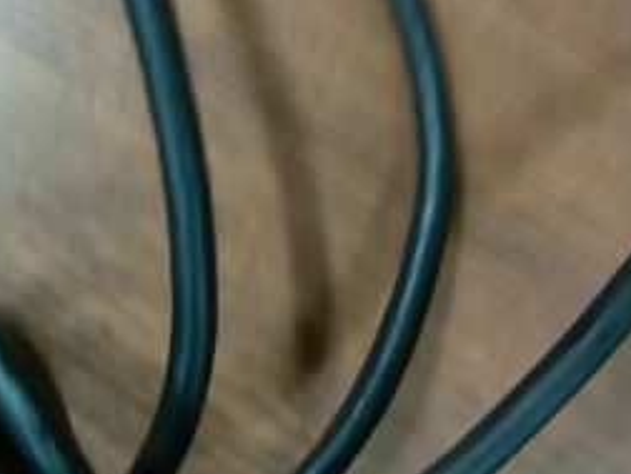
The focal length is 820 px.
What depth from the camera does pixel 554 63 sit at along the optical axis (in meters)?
0.14

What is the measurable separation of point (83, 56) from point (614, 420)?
101mm

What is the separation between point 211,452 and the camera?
13.0 centimetres

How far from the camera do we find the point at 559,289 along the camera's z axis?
0.447ft

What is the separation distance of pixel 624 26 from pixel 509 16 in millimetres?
17

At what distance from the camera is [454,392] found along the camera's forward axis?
0.440 ft

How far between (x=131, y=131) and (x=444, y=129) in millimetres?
49

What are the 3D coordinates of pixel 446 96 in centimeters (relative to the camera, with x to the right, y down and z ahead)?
(1.9, -2.2, 13.5)

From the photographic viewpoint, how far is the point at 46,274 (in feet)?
0.42

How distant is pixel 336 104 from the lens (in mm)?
134

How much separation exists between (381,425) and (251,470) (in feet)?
0.07

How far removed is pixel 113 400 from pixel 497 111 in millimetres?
76

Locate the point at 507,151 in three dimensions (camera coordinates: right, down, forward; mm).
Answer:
(28, -13, 136)

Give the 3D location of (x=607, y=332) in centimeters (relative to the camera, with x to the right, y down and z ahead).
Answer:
(4.3, 1.4, 13.6)

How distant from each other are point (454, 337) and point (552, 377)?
0.01 m

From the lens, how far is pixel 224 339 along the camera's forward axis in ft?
0.43

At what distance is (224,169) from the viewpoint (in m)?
0.13

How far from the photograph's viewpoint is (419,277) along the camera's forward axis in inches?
5.22
